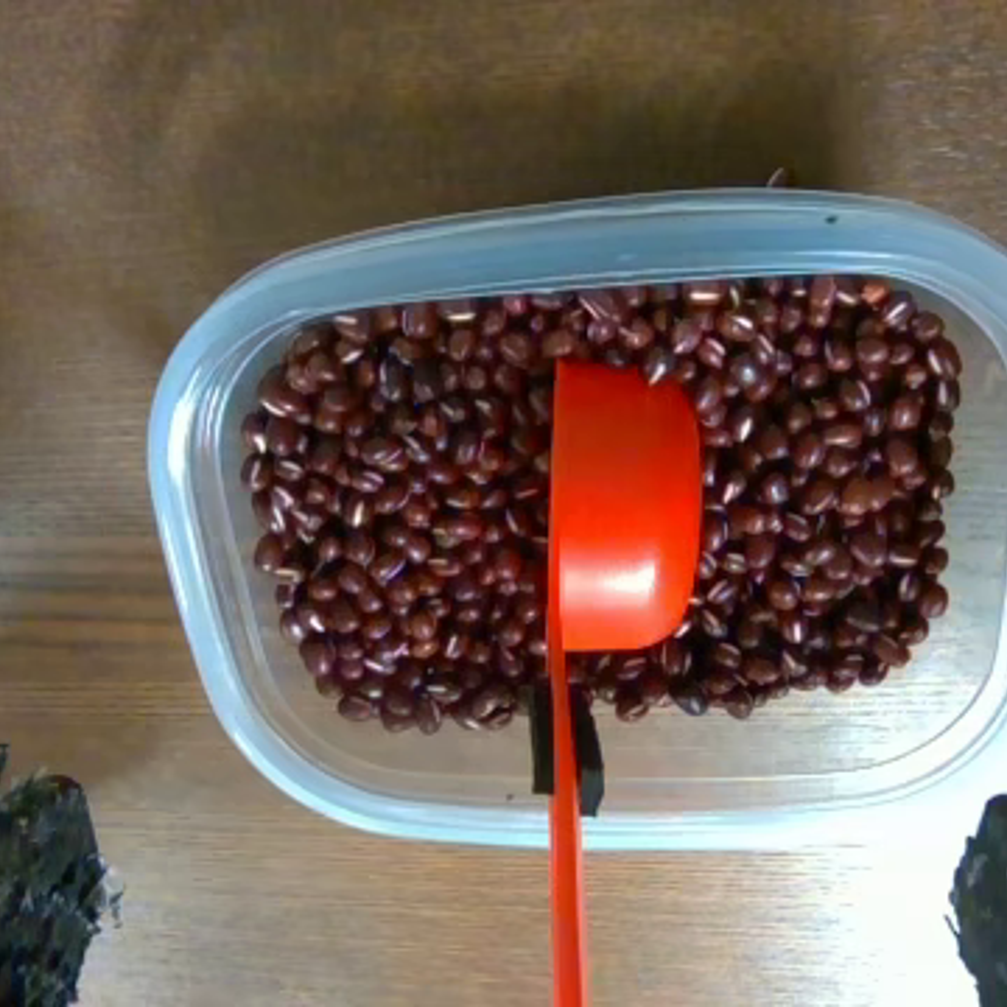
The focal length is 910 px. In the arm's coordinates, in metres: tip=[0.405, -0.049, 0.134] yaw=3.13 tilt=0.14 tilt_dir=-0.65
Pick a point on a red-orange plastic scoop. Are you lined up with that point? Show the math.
Red-orange plastic scoop: at (625, 479)
Spot straight below the gripper: (588, 552)
Gap right in the image ≈ 0.006 m
Gap up in the image ≈ 0.013 m
Image right, in the arm's axes = (cos(yaw), sin(yaw)) = (cos(3.13), sin(3.13)) = (-1.000, 0.012)
Image up, in the arm's axes = (-sin(yaw), cos(yaw)) = (-0.012, -1.000)
Move = gap right × image right + gap up × image up = 0.006 × (-1.000, 0.012) + 0.013 × (-0.012, -1.000) = (-0.006, -0.013) m
New position = tip + move = (0.405, -0.049) + (-0.006, -0.013) = (0.399, -0.062) m
Length of the move = √((-0.006)² + (-0.013)²) = 0.014 m
Lined up (within 0.02 m)? 0.014 < 0.02, so yes
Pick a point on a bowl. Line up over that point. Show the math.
Bowl: at (986, 695)
Spot straight below the gripper: (588, 552)
Gap right in the image ≈ 0.073 m
Gap up in the image ≈ -0.024 m
Image right, in the arm's axes = (cos(yaw), sin(yaw)) = (cos(3.13), sin(3.13)) = (-1.000, 0.012)
Image up, in the arm's axes = (-sin(yaw), cos(yaw)) = (-0.012, -1.000)
Move = gap right × image right + gap up × image up = 0.073 × (-1.000, 0.012) + (-0.024) × (-0.012, -1.000) = (-0.073, 0.025) m
New position = tip + move = (0.405, -0.049) + (-0.073, 0.025) = (0.332, -0.024) m
Length of the move = √((-0.073)² + 0.025²) = 0.077 m
Lined up to begin with (within 0.02 m)? 0.077 ≥ 0.02, so no
